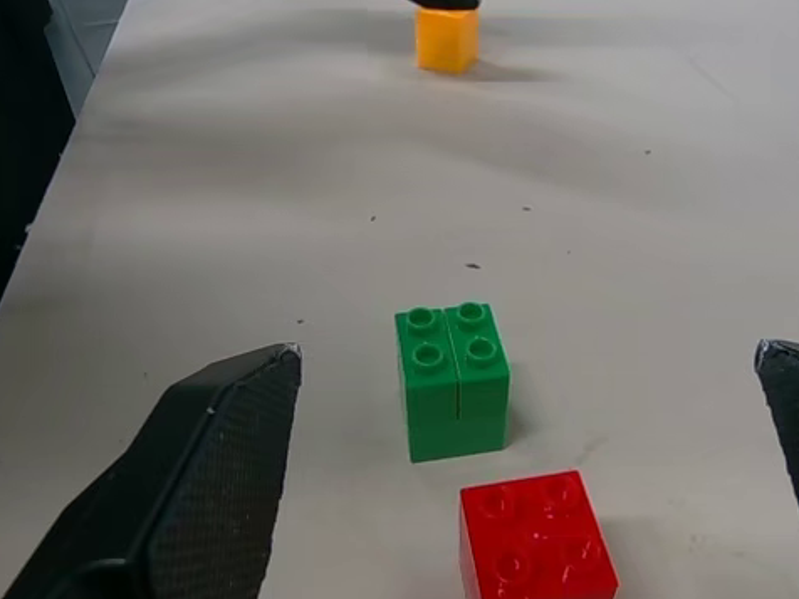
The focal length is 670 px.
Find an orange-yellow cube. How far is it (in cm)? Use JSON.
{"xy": [445, 36], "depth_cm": 40.3}
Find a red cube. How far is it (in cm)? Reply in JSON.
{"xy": [534, 564], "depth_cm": 13.8}
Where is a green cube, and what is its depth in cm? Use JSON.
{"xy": [452, 380], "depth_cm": 18.0}
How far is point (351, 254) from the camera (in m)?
0.278
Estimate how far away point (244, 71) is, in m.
0.412
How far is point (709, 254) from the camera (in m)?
0.286
